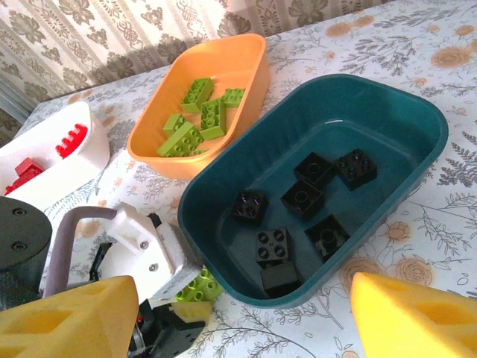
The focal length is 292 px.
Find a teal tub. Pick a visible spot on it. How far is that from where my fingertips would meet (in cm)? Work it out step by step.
Where the fingertips would meet: pixel (244, 290), depth ≈ 9.3 cm
Teal tub: pixel (440, 134), depth ≈ 24.4 cm
Ahead = object depth - fingertip depth = 24.4 - 9.3 = 15.1 cm
Right of the fingertips ≈ 16.8 cm
Down from the fingertips ≈ -7.3 cm
Total distance = √(ahead² + right² + down²) = √(15.1² + 16.8² + (-7.3)²) = 23.7 cm
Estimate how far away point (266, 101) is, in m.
0.440
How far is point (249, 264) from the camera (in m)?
0.300
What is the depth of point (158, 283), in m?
0.192
